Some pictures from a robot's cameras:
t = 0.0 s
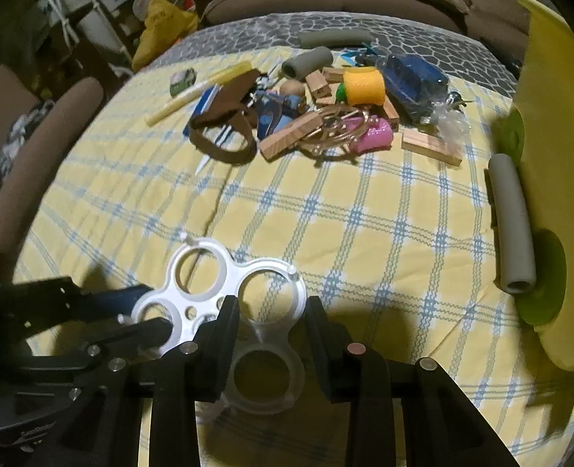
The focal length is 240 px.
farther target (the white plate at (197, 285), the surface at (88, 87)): the surface at (88, 87)
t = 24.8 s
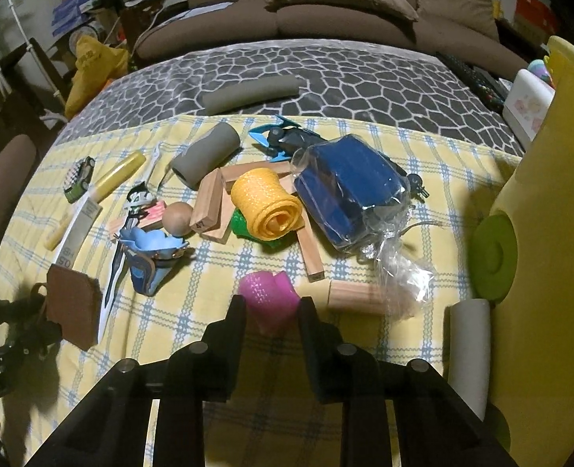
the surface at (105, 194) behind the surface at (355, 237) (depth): 2.5 inches
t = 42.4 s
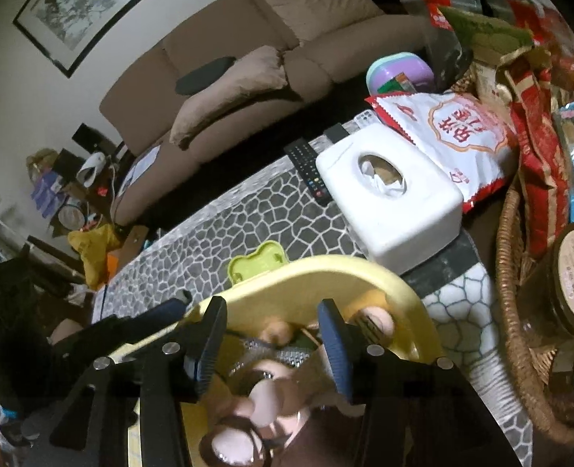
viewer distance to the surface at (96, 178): 39.9 inches
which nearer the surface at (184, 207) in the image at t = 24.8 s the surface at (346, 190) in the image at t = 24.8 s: the surface at (346, 190) in the image at t = 24.8 s
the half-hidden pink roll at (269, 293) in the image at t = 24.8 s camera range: 4.8 inches
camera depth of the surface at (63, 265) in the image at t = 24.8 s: 5.6 inches
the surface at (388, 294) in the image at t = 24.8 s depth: 4.7 inches
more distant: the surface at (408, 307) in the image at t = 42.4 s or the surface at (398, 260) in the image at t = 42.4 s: the surface at (398, 260) in the image at t = 42.4 s
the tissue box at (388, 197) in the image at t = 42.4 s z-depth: 8.8 inches
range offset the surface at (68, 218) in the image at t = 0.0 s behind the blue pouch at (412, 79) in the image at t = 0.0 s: 2.3 inches
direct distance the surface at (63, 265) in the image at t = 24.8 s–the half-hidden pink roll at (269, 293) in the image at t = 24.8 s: 7.2 inches
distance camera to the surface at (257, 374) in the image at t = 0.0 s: 4.5 inches
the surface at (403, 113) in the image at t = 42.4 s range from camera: 10.7 inches
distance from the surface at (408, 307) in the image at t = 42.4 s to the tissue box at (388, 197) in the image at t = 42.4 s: 5.4 inches
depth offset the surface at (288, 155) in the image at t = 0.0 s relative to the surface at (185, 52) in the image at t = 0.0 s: -7.0 inches
